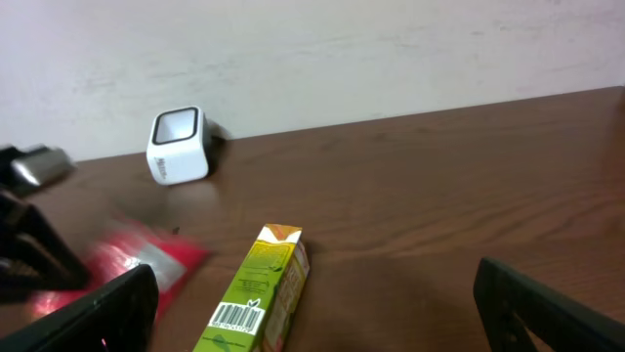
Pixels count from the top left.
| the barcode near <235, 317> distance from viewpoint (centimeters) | 21.8 |
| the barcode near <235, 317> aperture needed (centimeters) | 1.8 |
